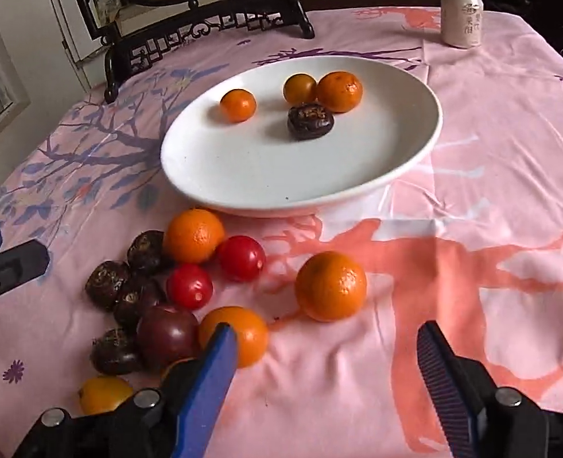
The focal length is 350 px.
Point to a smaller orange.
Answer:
(241,329)

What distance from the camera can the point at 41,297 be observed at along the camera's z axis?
0.271m

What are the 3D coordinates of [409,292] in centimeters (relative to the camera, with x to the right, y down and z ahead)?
(7.6, 3.8, 19.8)

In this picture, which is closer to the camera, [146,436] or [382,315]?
[146,436]

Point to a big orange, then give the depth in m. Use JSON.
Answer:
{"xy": [331, 285], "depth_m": 0.181}

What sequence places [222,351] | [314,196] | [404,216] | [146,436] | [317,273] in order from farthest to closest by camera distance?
[314,196] > [404,216] > [317,273] > [222,351] > [146,436]

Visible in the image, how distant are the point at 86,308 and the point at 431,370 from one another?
0.852ft

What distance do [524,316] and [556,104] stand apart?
11.02 inches

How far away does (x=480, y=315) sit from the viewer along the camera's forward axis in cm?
17.5

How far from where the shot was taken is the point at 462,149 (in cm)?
27.1

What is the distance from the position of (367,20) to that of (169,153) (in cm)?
48.0

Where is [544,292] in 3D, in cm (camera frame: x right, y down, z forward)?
(15.5, 3.8, 16.5)

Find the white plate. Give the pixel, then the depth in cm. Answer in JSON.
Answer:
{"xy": [278, 185], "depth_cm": 28.3}

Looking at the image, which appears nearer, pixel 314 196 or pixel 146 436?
pixel 146 436

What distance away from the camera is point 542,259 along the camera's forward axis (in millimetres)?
177

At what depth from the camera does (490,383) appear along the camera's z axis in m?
0.072

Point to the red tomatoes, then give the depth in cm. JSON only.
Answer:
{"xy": [191, 287], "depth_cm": 21.5}

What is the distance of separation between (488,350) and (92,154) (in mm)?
491

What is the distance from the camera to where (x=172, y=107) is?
45.0cm

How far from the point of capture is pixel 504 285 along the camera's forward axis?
0.179m

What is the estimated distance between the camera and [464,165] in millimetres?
258
